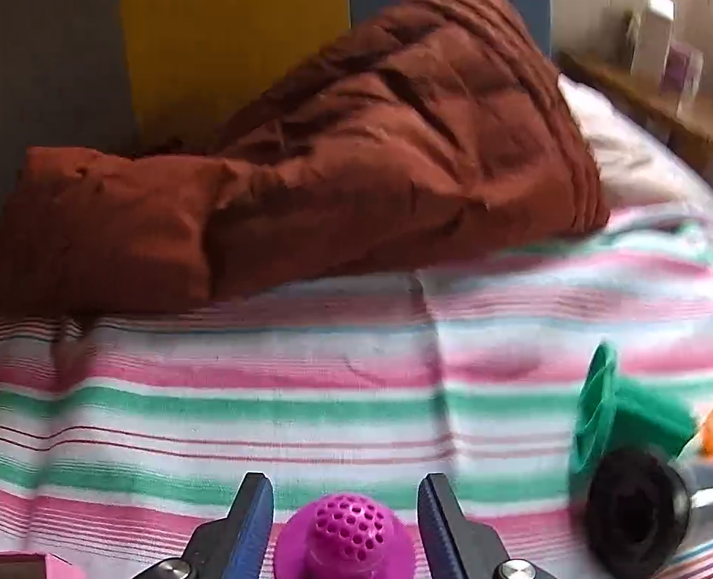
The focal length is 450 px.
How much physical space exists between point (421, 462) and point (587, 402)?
0.09 metres

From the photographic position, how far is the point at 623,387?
17.9cm

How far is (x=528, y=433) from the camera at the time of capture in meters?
0.20

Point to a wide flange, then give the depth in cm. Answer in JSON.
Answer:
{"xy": [344, 556], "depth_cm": 12.2}

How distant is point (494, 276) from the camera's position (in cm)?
27.9

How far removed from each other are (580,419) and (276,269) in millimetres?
184

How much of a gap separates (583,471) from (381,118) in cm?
25.0

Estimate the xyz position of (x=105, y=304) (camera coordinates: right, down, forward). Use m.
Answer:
(-0.152, 0.004, 0.245)

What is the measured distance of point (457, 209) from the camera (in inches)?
10.74

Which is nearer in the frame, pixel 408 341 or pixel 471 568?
pixel 471 568

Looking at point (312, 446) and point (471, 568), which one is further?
point (312, 446)

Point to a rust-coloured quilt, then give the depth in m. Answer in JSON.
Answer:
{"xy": [355, 161], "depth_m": 0.260}

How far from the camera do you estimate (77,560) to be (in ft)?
0.46

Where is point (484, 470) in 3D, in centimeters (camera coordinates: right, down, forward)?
(5.8, 7.9, 18.2)

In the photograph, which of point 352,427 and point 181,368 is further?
point 181,368

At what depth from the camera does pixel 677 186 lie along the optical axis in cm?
39.7

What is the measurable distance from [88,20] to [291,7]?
35.0 cm

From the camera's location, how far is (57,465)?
0.572ft

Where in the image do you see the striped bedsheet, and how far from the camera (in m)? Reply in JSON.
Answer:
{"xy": [282, 380], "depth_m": 0.221}

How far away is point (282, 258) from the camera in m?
0.26
